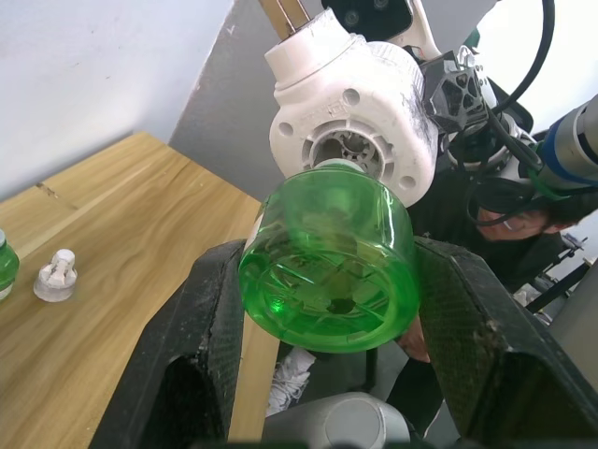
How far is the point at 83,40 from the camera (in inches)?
12.70

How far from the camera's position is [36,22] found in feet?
0.867

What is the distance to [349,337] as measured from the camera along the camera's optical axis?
0.295 feet

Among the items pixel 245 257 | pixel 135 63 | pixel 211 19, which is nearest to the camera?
pixel 245 257

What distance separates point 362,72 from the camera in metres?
0.113

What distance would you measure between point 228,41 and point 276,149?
24.84 inches

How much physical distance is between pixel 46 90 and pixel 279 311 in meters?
0.335

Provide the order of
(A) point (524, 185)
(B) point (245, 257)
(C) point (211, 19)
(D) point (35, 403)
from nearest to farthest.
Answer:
(B) point (245, 257) → (D) point (35, 403) → (A) point (524, 185) → (C) point (211, 19)

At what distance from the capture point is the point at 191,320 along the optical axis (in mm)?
64

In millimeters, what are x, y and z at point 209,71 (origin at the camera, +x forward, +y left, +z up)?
(694, 168, 289)

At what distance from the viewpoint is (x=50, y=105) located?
0.329 meters

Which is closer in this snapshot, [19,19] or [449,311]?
[449,311]

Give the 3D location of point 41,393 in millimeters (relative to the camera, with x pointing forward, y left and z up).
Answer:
(231, 163, -107)

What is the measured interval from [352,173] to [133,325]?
0.274 metres

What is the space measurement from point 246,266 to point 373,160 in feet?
0.208

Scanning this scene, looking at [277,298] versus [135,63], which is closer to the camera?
[277,298]

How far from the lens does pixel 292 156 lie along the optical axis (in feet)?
0.419

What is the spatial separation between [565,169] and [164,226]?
0.381 metres

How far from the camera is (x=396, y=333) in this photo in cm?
8.8

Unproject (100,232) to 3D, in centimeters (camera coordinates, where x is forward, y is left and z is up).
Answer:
(35.6, 19.2, -0.8)

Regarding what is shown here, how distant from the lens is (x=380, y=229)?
0.267ft

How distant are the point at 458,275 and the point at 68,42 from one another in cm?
36.3
